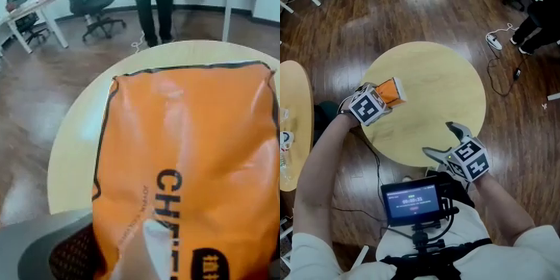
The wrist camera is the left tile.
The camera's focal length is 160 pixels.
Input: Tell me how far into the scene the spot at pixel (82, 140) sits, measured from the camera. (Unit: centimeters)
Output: 30.7
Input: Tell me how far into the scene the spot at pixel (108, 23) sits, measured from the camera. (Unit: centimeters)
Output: 206.0
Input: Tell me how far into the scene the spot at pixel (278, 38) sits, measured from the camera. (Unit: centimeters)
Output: 118.6
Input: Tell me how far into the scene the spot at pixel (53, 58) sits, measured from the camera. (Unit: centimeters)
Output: 210.4
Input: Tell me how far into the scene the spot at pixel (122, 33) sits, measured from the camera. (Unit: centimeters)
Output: 192.4
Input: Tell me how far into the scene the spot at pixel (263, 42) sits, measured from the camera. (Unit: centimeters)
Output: 122.0
